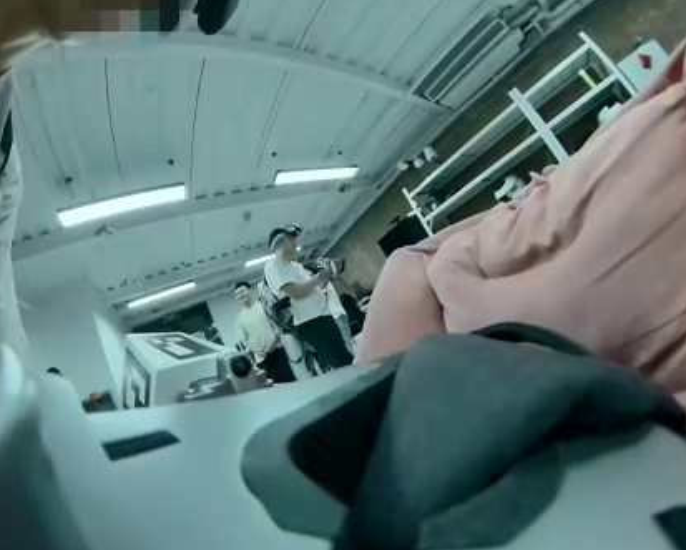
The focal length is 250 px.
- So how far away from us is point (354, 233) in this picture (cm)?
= 551
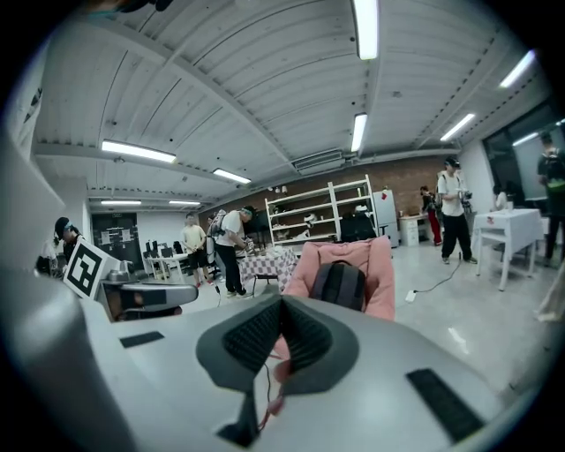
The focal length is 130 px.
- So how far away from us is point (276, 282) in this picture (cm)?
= 241
